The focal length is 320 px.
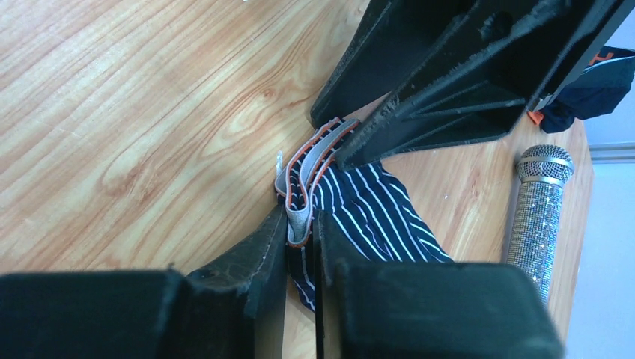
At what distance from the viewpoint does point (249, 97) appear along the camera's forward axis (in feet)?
0.469

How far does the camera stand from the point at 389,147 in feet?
0.476

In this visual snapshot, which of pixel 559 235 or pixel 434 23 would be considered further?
pixel 559 235

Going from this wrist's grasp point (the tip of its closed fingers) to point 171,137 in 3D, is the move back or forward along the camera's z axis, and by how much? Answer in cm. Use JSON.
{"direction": "back", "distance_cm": 2.8}

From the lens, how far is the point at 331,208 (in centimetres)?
16.0

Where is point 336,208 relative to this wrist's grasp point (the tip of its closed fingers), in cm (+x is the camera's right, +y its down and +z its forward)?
(1.7, -0.2, 1.5)

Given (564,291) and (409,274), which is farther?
(564,291)

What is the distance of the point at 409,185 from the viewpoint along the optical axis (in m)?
0.225

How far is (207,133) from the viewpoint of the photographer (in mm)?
130

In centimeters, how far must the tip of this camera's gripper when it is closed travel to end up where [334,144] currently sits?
4.0

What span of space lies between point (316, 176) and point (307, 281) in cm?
4.7

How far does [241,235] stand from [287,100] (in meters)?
0.068

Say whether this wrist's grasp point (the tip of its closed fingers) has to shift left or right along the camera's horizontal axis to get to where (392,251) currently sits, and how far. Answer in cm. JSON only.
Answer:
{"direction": "right", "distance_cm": 5.1}

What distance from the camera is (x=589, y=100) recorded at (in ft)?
1.161

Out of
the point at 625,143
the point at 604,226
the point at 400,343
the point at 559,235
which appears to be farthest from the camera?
the point at 625,143

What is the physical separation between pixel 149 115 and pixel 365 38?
3.57 inches

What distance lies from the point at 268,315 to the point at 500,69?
12.5cm

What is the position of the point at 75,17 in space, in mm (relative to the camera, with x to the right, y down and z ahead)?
(-76, -51, 101)

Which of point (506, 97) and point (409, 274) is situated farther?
point (506, 97)

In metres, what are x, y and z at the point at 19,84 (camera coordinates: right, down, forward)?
(-0.086, -0.027, 0.093)

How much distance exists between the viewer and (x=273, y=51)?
0.151 m

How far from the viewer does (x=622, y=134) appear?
636mm

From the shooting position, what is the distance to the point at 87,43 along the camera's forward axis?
10.4 cm

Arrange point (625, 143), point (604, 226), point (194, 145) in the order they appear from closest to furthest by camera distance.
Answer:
point (194, 145)
point (604, 226)
point (625, 143)

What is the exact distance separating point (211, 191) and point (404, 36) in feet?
0.346

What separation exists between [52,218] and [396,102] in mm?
122

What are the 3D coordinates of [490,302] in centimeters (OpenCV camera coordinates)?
(1.7, 1.2, 3.1)
